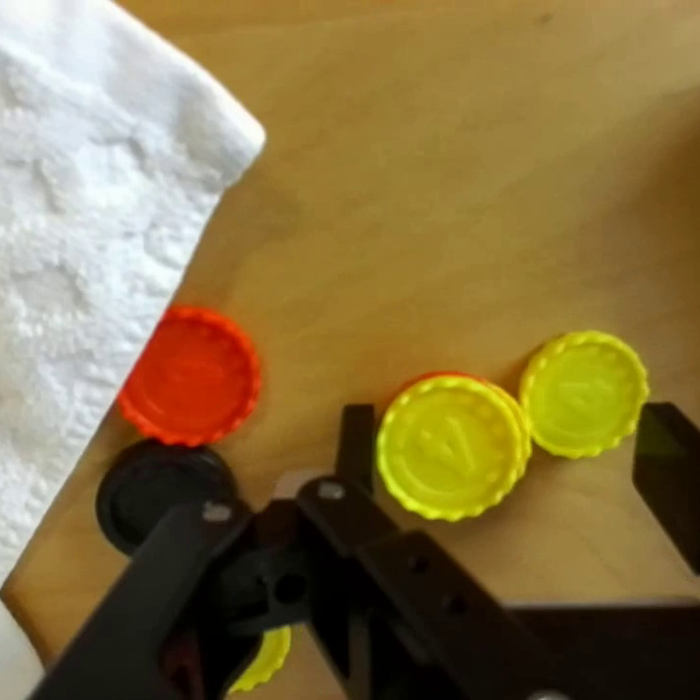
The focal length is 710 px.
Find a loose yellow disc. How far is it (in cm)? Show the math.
Position in the image: (585, 393)
Endpoints: (528, 421), (642, 364)
Apparent size = √((642 - 528)² + (421 - 364)²) = 127 px
Real size ≈ 3.1 cm
Depth = focal length × real size / apparent size = 710 × 3.1 / 127 = 17.3 cm
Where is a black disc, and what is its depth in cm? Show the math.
Position in the image: (159, 491)
Endpoints: (96, 517), (221, 457)
Apparent size = √((221 - 96)² + (517 - 457)²) = 139 px
Real size ≈ 3.1 cm
Depth = focal length × real size / apparent size = 710 × 3.1 / 139 = 15.8 cm
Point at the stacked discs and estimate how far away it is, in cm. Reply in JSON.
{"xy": [449, 446], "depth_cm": 16.6}
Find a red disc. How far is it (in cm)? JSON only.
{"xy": [192, 377], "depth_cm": 15.7}
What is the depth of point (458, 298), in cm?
16.4
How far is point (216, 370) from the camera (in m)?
0.157
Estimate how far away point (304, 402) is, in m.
0.167
